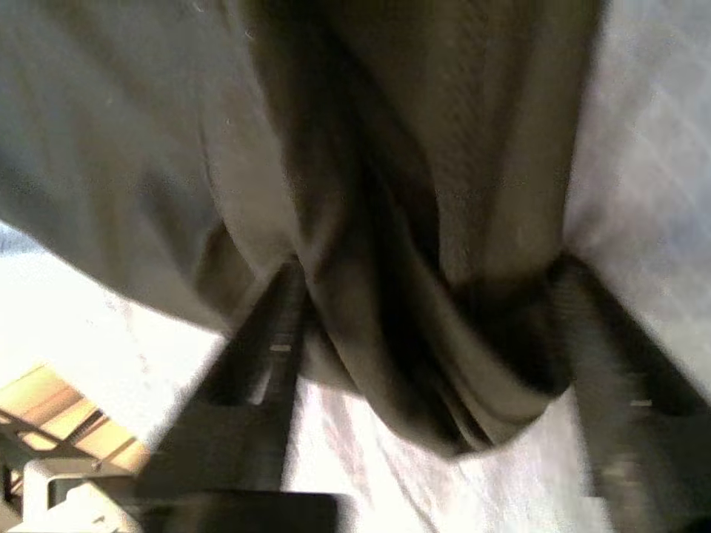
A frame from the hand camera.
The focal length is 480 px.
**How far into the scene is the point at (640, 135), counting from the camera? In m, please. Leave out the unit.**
0.082

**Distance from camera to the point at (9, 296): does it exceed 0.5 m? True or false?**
False.

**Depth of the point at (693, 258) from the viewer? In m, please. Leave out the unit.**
0.085

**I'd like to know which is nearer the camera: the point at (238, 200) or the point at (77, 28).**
point at (238, 200)

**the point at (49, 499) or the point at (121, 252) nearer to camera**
point at (121, 252)

